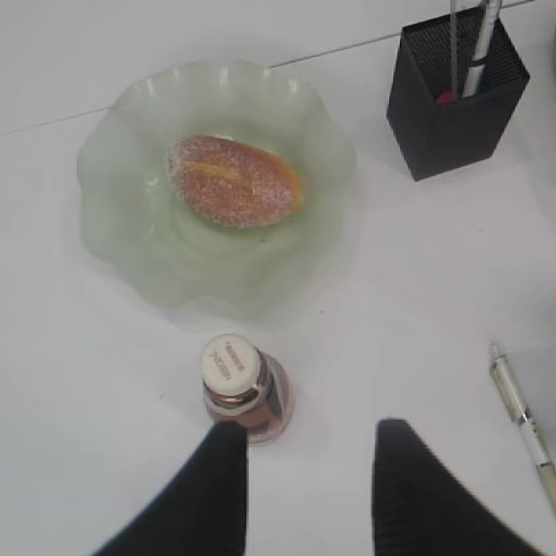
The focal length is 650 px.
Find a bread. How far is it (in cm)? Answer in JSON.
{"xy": [233, 182], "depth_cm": 49.7}
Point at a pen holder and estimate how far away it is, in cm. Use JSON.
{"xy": [442, 138], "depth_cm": 50.1}
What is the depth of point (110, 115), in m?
0.525
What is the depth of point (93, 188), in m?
0.513
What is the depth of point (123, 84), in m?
0.600
